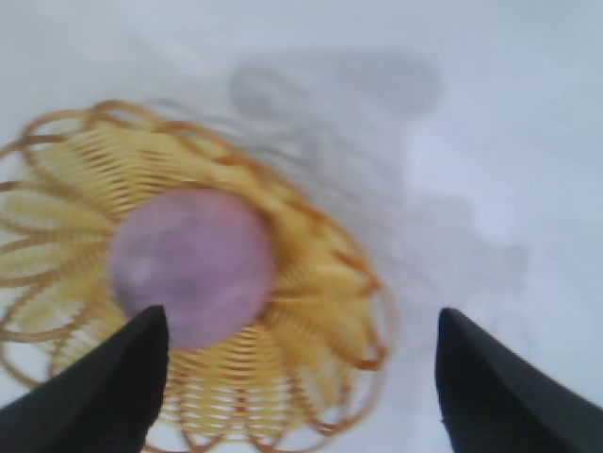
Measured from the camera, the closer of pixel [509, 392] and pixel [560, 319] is pixel [509, 392].
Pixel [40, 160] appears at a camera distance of 20.5 cm.
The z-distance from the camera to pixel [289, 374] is 22.2 cm.
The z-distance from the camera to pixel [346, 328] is 21.5 cm.
